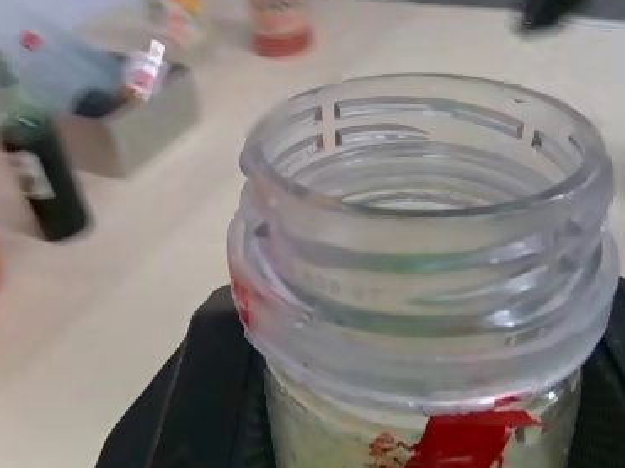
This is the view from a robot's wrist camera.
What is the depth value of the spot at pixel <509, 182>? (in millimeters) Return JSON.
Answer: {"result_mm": 74}
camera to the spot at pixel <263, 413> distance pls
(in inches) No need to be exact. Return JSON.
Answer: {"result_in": 3}
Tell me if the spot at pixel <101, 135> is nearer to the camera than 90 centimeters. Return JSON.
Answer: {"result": true}
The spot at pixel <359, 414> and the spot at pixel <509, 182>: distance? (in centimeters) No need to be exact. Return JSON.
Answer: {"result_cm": 3}
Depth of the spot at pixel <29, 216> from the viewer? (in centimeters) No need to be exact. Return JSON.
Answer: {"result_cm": 50}
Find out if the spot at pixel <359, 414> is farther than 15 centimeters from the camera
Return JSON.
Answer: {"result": false}
